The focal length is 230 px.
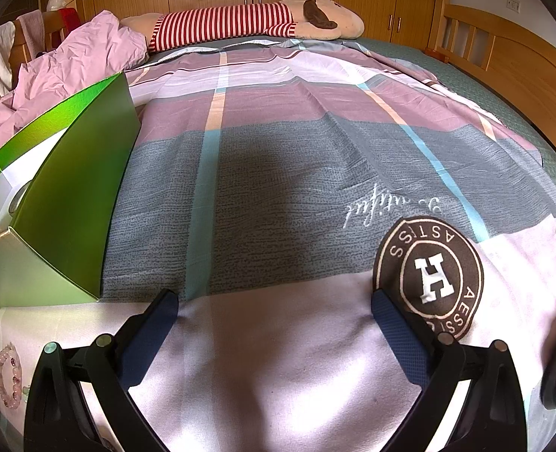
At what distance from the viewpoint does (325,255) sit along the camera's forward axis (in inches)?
4.76

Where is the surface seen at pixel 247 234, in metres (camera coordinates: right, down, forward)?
(-0.017, 0.004, 0.129)

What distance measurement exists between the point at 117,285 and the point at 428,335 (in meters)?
0.15

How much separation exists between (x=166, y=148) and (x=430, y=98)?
332 mm

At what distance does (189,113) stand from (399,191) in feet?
0.73

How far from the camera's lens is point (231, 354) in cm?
9.0

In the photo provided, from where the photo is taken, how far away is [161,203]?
14.2cm

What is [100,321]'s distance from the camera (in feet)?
0.30

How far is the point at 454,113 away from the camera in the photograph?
0.22 m

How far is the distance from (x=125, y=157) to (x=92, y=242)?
9.6 centimetres

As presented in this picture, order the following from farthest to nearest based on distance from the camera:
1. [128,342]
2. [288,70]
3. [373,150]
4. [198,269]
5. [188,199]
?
[288,70]
[373,150]
[188,199]
[198,269]
[128,342]

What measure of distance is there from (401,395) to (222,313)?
96 millimetres

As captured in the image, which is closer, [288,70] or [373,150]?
[373,150]

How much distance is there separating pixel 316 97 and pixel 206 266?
0.22 m

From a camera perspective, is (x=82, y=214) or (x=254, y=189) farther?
(x=254, y=189)

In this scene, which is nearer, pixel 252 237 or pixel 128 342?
pixel 128 342

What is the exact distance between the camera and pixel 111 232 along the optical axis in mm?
128

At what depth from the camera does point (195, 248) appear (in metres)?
0.12

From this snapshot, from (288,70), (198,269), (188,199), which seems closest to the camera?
(198,269)

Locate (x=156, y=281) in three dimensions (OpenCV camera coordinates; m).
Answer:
(-0.065, 0.030, 0.110)

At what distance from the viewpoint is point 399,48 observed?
0.70 meters

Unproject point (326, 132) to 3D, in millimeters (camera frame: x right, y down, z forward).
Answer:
(43, -84, 192)

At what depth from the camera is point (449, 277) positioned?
0.355ft
